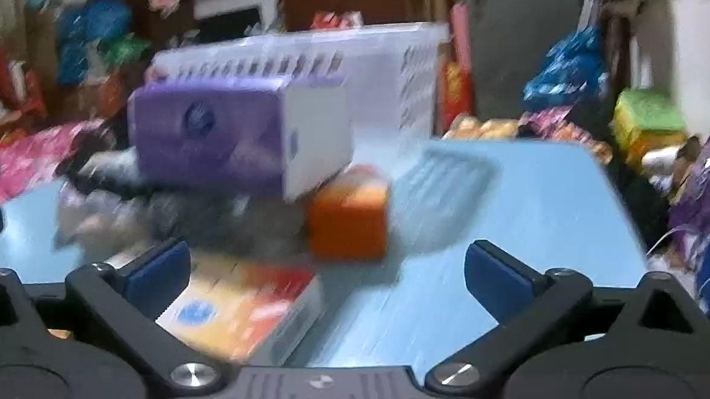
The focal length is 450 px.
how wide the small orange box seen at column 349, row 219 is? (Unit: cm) 5
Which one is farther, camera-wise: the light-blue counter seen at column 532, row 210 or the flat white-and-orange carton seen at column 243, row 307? light-blue counter
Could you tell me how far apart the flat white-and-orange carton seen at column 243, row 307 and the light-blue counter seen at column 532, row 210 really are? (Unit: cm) 22
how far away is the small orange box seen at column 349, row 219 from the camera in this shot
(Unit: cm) 25
